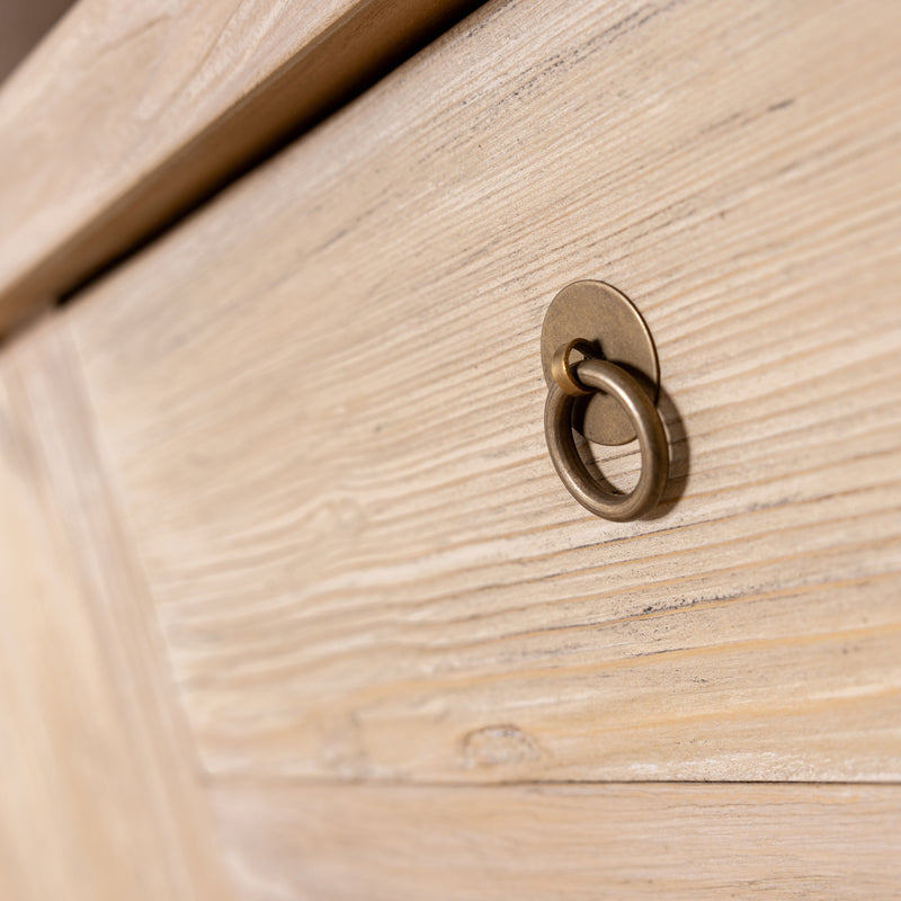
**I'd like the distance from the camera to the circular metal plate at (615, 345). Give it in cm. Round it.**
about 34 cm

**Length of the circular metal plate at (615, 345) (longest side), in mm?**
about 40 mm

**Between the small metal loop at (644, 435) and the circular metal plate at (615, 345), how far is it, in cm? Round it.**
about 3 cm

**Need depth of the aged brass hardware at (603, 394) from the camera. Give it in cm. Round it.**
about 34 cm

